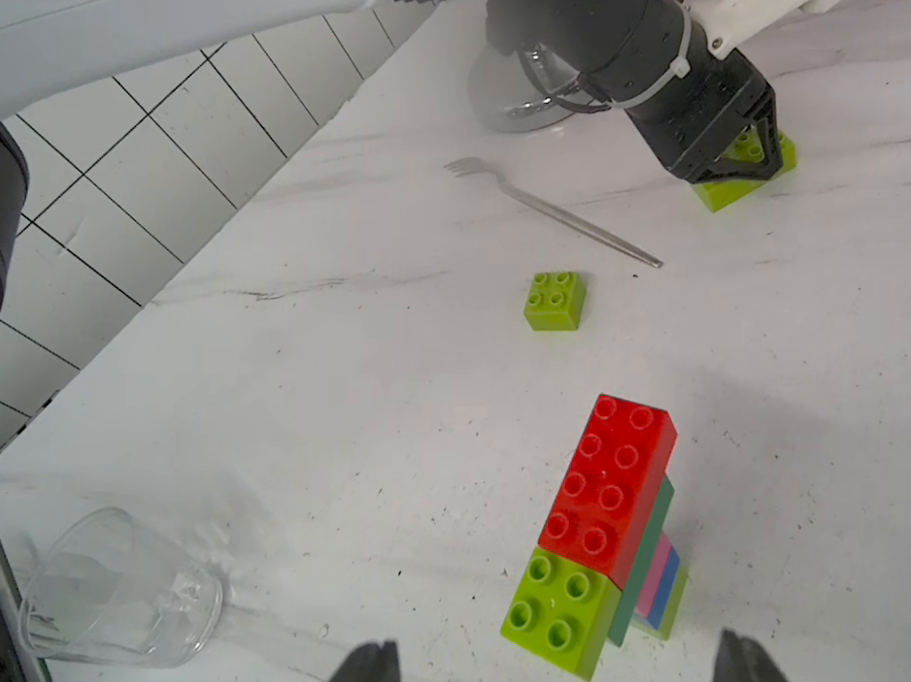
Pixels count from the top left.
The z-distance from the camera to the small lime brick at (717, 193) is 17.0 inches.
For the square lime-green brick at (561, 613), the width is 1.4 inches.
